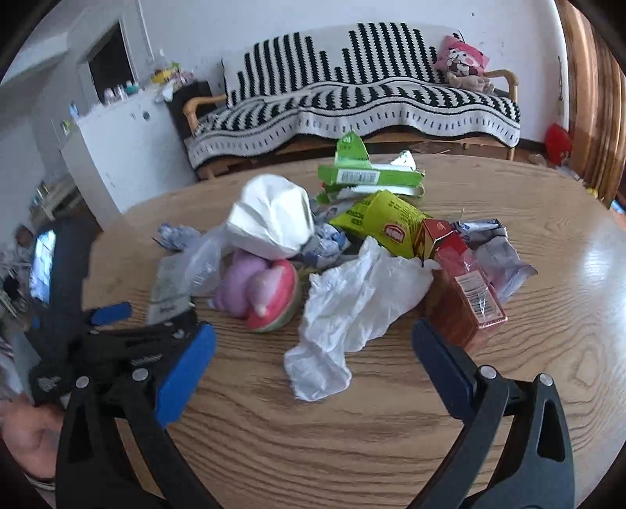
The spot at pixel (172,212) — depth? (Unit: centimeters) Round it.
About 40 cm

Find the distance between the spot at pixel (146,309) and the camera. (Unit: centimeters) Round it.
About 23 cm

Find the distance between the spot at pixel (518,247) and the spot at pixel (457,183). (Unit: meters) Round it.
About 0.14 m

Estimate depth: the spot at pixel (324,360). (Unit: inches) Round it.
About 6 in

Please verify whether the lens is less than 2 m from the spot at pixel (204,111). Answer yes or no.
Yes

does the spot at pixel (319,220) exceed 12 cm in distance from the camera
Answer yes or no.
Yes

